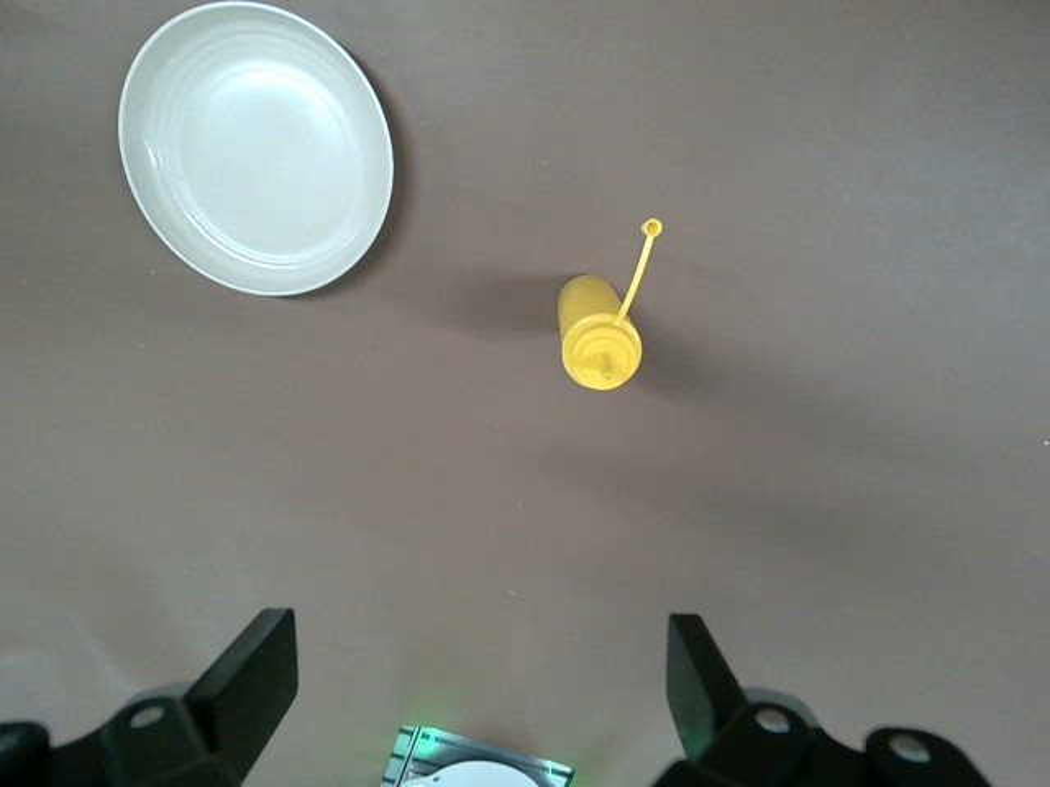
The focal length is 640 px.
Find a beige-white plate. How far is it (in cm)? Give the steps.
Location: (255, 148)
Edge pixels: (162, 241), (348, 55)
Apparent size = √((348 - 162)² + (241 - 55)²) = 263 px
Physical size ≈ 20.0 cm
Depth = focal length × physical size / apparent size = 640 × 20.0 / 263 = 48.7 cm
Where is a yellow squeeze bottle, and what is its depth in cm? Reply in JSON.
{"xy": [599, 335], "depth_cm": 36.7}
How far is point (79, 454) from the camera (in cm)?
57.2
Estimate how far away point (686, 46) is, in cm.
44.3
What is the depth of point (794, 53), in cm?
44.2
